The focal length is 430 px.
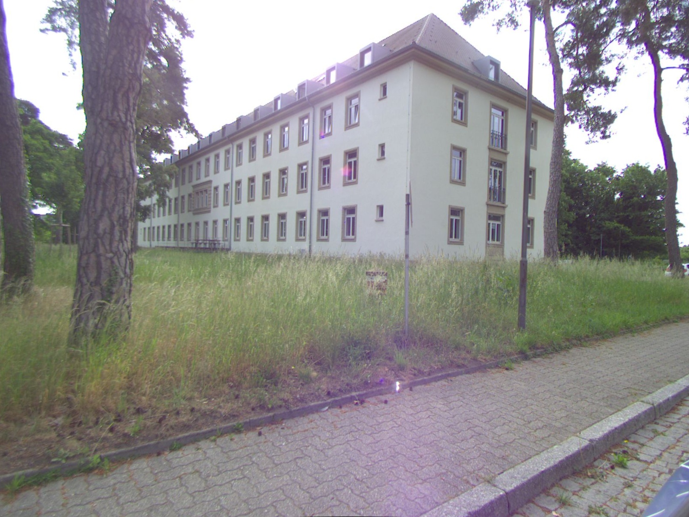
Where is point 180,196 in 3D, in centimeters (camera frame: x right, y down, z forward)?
(-2144, -782, 5605)

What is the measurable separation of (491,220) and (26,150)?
84.0ft

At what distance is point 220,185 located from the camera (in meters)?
44.9

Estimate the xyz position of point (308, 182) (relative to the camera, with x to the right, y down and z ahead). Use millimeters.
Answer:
(-2599, -5330, 31231)

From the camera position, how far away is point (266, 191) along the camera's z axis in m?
37.0

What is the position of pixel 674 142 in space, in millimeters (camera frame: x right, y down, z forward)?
(18664, -6284, 23810)

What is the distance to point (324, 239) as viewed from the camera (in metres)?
29.5

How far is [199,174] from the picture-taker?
5002cm

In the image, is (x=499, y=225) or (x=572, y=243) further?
(x=572, y=243)

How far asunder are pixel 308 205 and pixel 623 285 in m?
23.6

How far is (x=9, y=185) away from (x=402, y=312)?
22.2 ft

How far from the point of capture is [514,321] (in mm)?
6501

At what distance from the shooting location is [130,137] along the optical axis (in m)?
4.52

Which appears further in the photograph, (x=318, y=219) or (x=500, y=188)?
(x=318, y=219)

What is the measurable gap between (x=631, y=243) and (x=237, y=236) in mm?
65112

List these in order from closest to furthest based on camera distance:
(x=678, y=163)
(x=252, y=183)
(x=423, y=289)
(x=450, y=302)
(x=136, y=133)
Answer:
(x=136, y=133) < (x=423, y=289) < (x=450, y=302) < (x=678, y=163) < (x=252, y=183)

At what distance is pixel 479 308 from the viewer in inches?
281

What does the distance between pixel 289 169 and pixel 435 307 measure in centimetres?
2867

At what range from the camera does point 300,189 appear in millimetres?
32184

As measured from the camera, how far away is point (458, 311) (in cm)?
614

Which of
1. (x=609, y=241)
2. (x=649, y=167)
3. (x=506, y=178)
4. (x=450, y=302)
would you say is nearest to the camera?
(x=450, y=302)

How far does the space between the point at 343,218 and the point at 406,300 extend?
22586 millimetres
